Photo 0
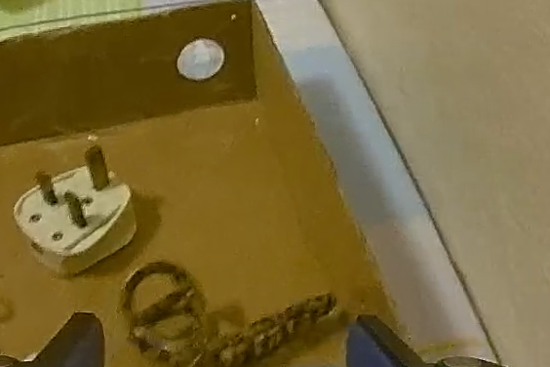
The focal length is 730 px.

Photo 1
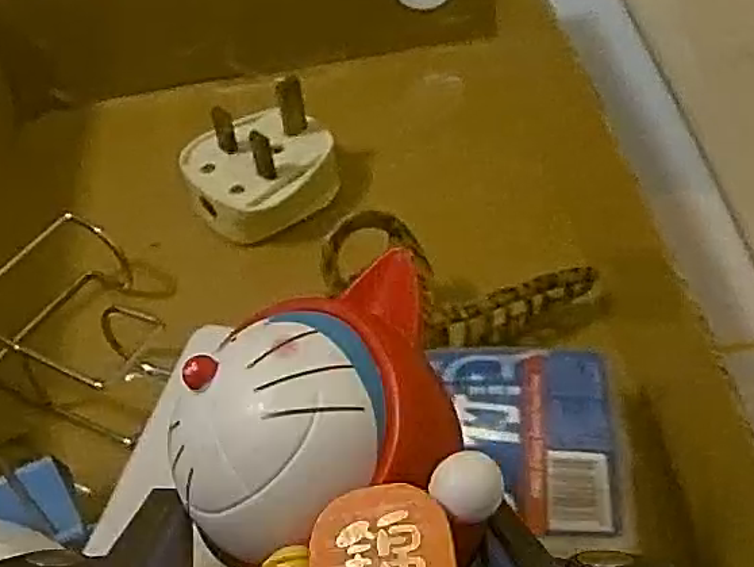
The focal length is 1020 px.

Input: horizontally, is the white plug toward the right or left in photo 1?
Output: left
